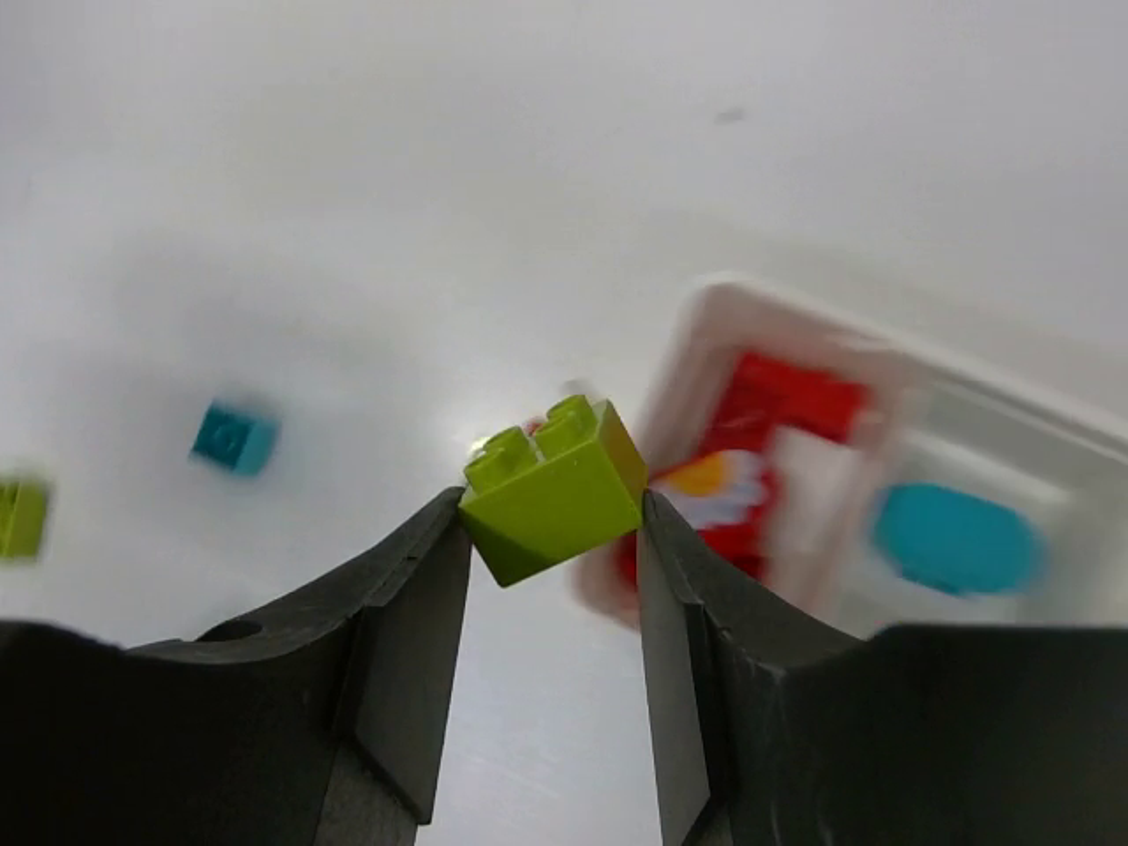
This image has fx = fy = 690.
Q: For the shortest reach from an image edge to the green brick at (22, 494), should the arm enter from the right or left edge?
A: Left
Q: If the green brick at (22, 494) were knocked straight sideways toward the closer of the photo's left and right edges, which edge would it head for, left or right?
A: Left
